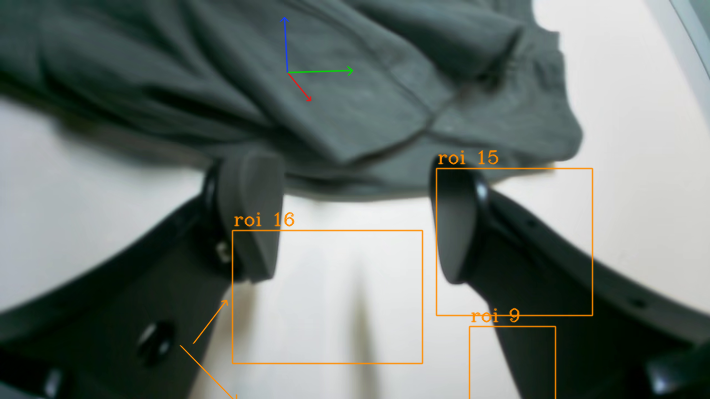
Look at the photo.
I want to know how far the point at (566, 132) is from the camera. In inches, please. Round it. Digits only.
9

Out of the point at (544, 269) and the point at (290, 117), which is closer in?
point at (544, 269)

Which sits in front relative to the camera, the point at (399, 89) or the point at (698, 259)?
point at (399, 89)

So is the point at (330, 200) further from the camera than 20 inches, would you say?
Nope.

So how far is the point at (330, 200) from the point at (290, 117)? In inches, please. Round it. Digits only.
2

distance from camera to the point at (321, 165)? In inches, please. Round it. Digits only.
7

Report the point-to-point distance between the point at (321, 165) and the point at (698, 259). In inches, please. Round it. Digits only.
13

